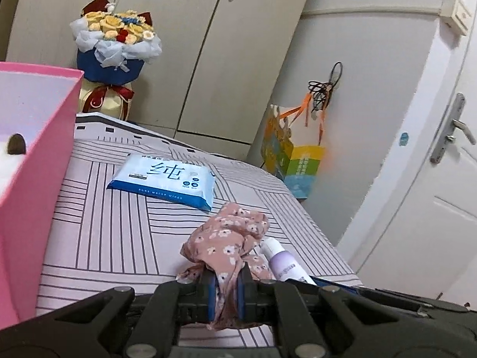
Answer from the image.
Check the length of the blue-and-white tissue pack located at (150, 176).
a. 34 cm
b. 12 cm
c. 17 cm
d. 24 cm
b

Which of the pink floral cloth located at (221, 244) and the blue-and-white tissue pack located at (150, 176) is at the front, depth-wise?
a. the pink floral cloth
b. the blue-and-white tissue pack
a

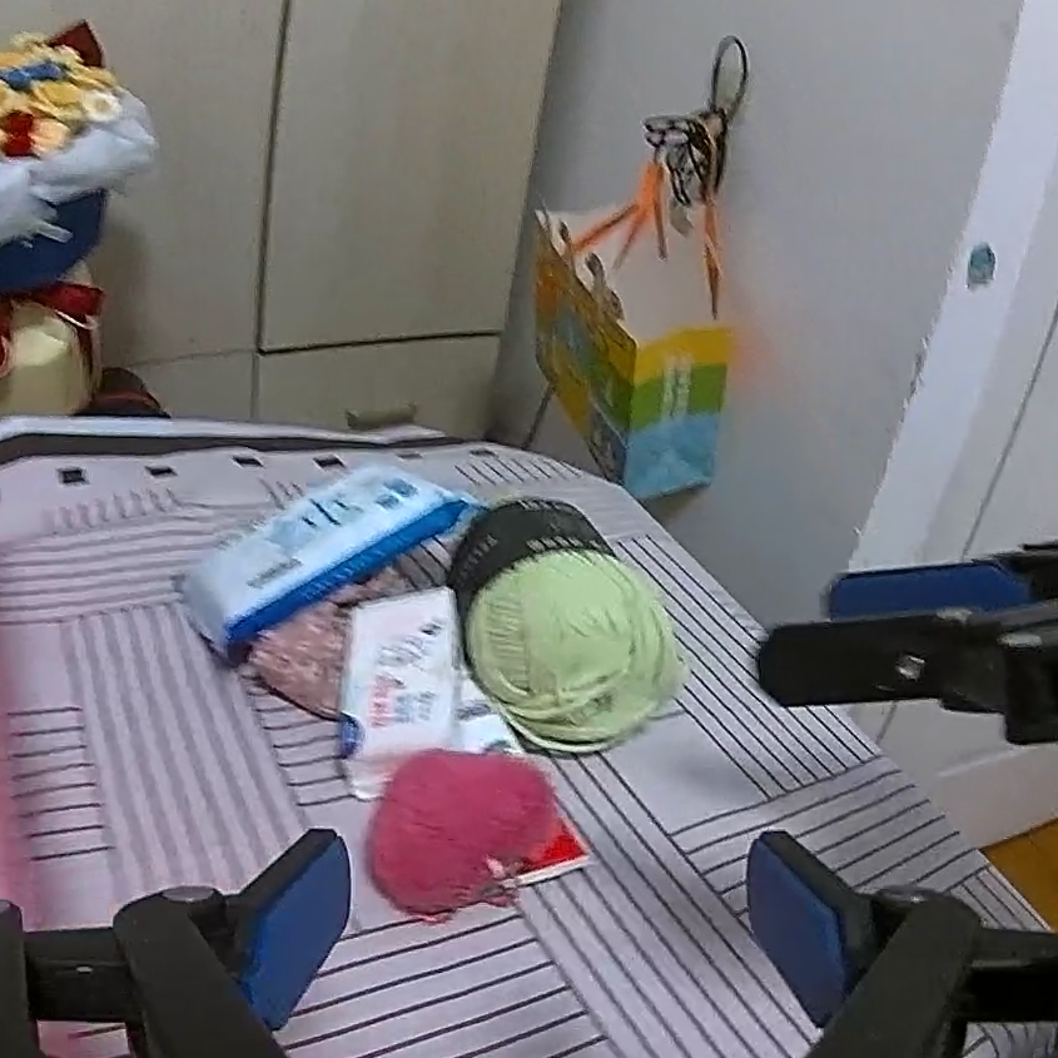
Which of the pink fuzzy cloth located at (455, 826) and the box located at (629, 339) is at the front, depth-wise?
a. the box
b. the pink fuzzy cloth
b

